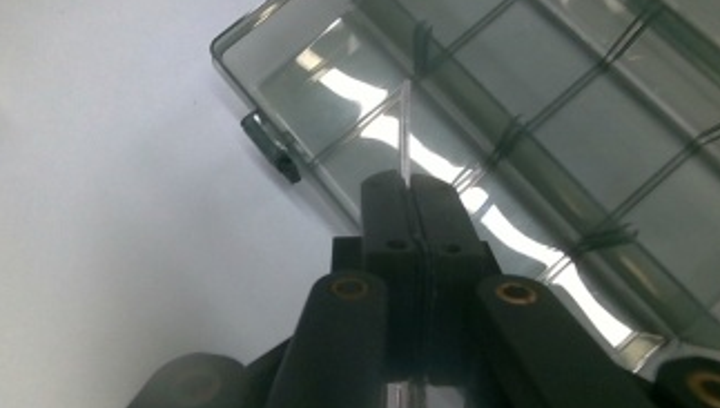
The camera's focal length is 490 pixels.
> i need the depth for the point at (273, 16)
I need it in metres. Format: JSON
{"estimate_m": 0.187}
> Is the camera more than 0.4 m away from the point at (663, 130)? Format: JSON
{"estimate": false}
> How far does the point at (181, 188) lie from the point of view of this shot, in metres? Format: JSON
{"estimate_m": 0.214}
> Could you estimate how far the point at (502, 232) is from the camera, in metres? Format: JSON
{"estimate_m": 0.192}
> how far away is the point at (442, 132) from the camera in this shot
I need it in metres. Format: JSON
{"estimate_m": 0.202}
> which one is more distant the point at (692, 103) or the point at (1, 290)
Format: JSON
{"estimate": "point at (1, 290)"}
